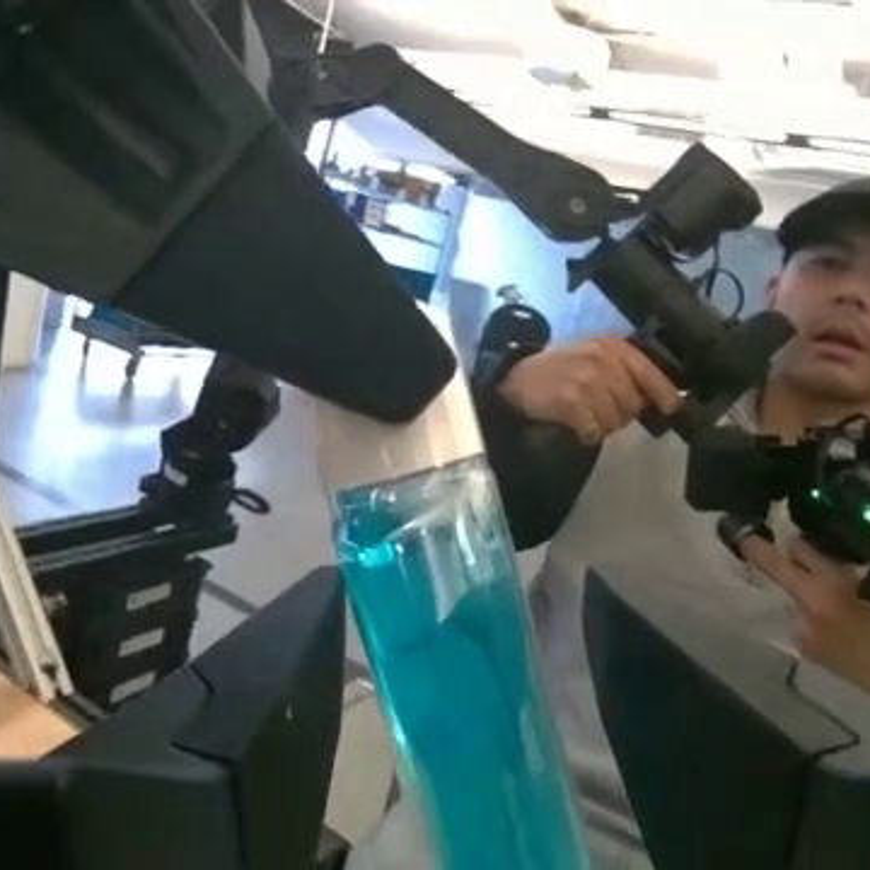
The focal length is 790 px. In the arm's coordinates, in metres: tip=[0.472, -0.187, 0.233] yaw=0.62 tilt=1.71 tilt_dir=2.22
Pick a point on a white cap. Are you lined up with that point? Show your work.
White cap: pixel (373, 450)
Going straight down, the gripper lands at: (473, 578)
Gap right in the image ≈ -0.016 m
Gap up in the image ≈ -0.006 m, after correcting for the viewing angle (in raw pixels, the point is above the landing spot)
Image right, in the arm's axes = (cos(yaw), sin(yaw)) = (cos(0.62), sin(0.62)) = (0.814, 0.581)
Image up, in the arm's axes = (-sin(yaw), cos(yaw)) = (-0.581, 0.814)
Move = gap right × image right + gap up × image up = -0.016 × (0.814, 0.581) + (-0.006) × (-0.581, 0.814) = (-0.010, -0.014) m
New position = tip + move = (0.472, -0.187) + (-0.010, -0.014) = (0.462, -0.201) m
Length of the move = √((-0.010)² + (-0.014)²) = 0.017 m
Lined up (within 0.02 m)? 0.017 < 0.02, so yes
